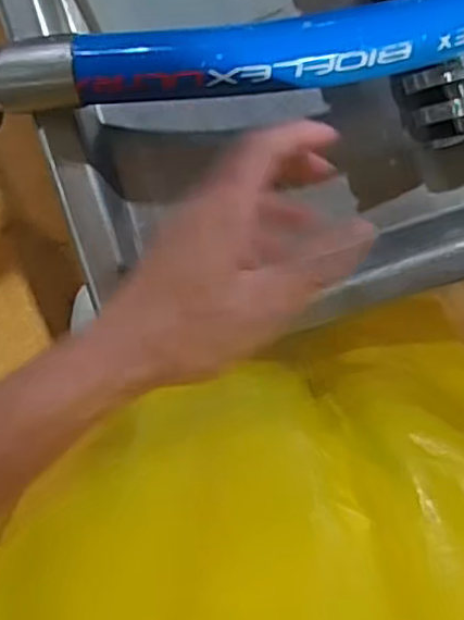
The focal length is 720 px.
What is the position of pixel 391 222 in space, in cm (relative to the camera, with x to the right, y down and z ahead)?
(12.3, -6.8, 55.8)

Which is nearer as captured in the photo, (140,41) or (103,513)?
(103,513)

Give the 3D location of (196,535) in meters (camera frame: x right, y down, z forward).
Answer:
(-0.015, 0.095, 0.312)

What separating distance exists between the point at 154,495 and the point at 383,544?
0.372 ft

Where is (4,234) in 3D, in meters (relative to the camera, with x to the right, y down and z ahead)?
(-0.414, -0.137, 1.295)

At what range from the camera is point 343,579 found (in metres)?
0.27

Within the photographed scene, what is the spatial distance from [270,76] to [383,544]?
271 mm

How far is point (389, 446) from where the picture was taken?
39.9 cm

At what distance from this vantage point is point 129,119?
0.52 m

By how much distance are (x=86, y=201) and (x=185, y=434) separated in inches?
7.12

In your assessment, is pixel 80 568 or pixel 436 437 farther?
pixel 436 437

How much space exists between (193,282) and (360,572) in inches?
5.67

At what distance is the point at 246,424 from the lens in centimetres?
41.9

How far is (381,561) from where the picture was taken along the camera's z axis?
0.915 feet

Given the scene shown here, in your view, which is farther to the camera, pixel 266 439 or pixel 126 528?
pixel 266 439

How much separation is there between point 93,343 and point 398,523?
0.503 ft

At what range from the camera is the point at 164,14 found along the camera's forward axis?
0.51 meters

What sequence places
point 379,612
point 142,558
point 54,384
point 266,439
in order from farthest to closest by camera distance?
point 266,439
point 54,384
point 142,558
point 379,612

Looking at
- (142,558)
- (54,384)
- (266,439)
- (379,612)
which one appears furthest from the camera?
(266,439)

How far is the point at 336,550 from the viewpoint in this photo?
0.948 ft

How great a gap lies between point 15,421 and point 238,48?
0.819 ft

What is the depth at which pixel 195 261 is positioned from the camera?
343 mm

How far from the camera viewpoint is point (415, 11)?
42.3 cm
